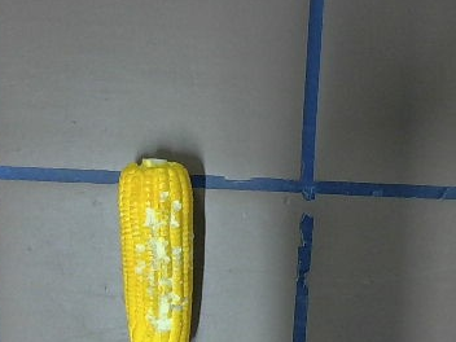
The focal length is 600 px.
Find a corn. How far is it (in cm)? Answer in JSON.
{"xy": [154, 188], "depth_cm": 40.1}
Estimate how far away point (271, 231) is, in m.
0.455
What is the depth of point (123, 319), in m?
0.465
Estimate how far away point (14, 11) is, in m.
0.423
